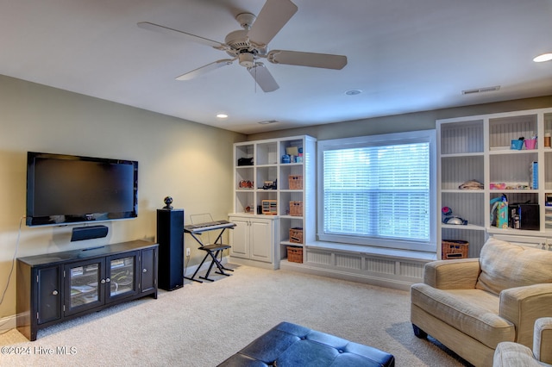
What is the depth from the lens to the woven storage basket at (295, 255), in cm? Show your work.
Edge pixels: (294, 245), (294, 262)
Real size across the view: about 27.9 cm
Size in the image = 262 - 245 = 17 px
Focal length: about 300 px
Distance from the camera = focal length * real size / size in the image = 300 * 27.9 / 17 = 492.4 cm
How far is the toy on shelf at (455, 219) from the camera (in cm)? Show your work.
Edge pixels: (442, 218), (467, 220)
Real size across the view: about 33.1 cm
Size in the image = sqrt((467 - 442)^2 + (220 - 218)^2) = 25 px
Distance from the camera = focal length * real size / size in the image = 300 * 33.1 / 25 = 397.2 cm
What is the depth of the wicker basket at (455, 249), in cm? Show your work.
Edge pixels: (441, 249), (468, 249)
Real size across the view: about 34.2 cm
Size in the image = 468 - 441 = 27 px
Distance from the camera = focal length * real size / size in the image = 300 * 34.2 / 27 = 380.0 cm
